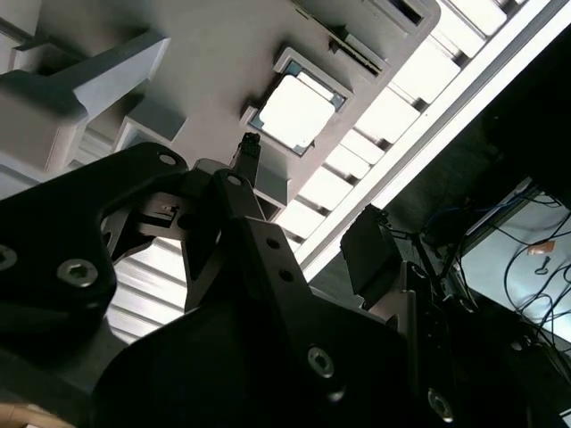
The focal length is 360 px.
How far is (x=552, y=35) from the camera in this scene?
9.37 inches

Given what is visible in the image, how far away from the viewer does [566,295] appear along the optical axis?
55.49 inches

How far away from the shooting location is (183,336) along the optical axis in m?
0.06

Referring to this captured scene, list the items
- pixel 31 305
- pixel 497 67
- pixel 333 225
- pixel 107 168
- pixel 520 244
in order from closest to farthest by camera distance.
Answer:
pixel 31 305, pixel 107 168, pixel 497 67, pixel 333 225, pixel 520 244

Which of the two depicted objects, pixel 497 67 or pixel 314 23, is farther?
pixel 497 67

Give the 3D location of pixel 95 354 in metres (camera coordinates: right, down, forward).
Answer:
(-0.033, 0.025, 0.060)

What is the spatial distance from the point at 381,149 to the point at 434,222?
1.17 meters

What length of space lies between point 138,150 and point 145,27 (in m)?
0.17

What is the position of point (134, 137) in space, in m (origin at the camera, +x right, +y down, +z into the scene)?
(-0.111, -0.056, 0.262)

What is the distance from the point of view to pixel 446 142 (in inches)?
11.18

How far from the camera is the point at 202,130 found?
0.27 meters

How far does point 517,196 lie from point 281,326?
116.6 centimetres

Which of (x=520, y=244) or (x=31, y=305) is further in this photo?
(x=520, y=244)

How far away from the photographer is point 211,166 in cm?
12.2

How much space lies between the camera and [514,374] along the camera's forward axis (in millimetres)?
89

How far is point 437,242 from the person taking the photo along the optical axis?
1397 mm

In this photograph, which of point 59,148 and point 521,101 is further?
point 521,101

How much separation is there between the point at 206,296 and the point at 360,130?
221 millimetres

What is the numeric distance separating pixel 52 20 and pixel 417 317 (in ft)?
0.92

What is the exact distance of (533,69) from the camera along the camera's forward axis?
3.464 ft

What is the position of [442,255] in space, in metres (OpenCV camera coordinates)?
(0.644, 0.175, 1.429)

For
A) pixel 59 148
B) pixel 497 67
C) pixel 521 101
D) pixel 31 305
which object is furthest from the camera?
pixel 521 101

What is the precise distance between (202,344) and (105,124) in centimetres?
26.1
